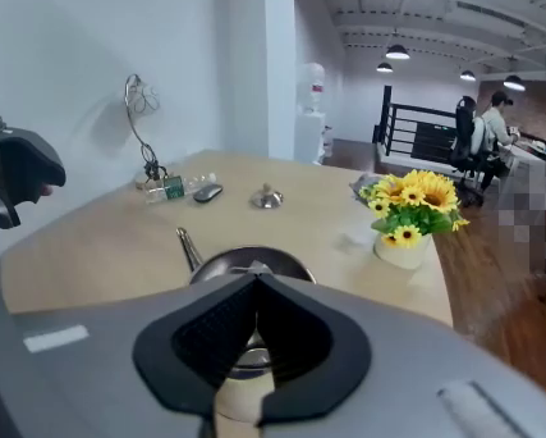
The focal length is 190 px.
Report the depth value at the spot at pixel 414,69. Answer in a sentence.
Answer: The spot at pixel 414,69 has a depth from the camera of 3394 millimeters.
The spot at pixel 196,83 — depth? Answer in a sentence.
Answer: The range from the camera to the spot at pixel 196,83 is 782 millimeters.
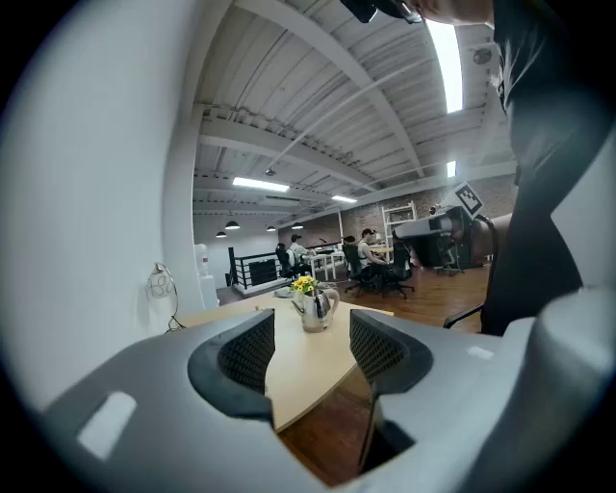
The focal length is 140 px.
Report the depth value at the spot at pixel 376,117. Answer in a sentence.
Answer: The spot at pixel 376,117 has a depth from the camera of 1786 millimeters.
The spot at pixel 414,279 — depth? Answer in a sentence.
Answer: The range from the camera to the spot at pixel 414,279 is 2962 millimeters.
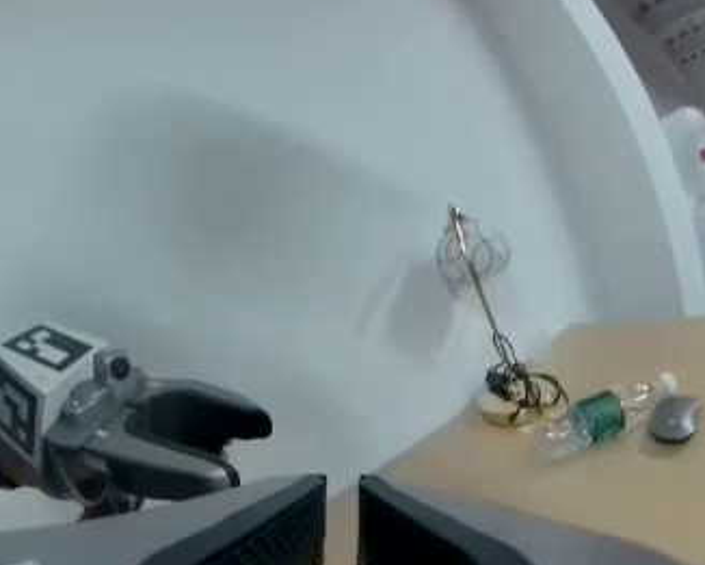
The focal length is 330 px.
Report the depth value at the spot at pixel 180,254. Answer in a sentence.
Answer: The spot at pixel 180,254 has a depth from the camera of 465 millimeters.
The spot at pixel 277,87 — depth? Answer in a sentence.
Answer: The range from the camera to the spot at pixel 277,87 is 587 millimeters.
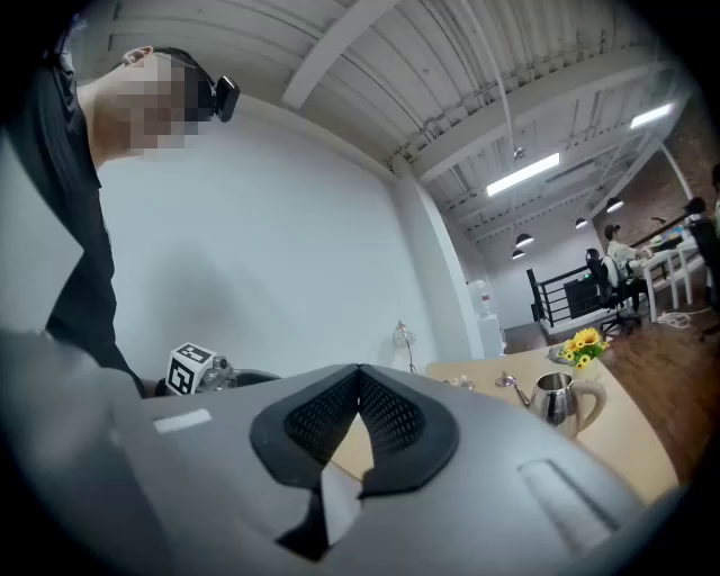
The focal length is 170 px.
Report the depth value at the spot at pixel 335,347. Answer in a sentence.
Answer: The spot at pixel 335,347 has a depth from the camera of 726 millimeters.
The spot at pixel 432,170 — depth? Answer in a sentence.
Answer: The range from the camera to the spot at pixel 432,170 is 1687 millimeters.
